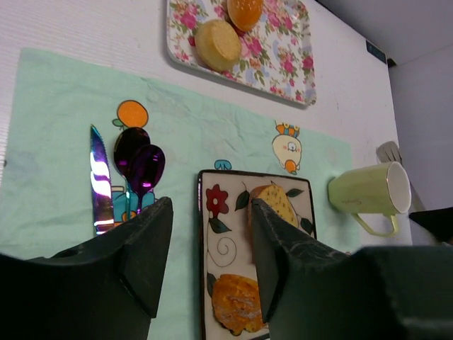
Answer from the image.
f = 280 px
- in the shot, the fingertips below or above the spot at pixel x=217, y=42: below
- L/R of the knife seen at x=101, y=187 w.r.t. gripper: left
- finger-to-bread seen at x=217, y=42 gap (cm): 27
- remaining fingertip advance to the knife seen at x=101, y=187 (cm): 9
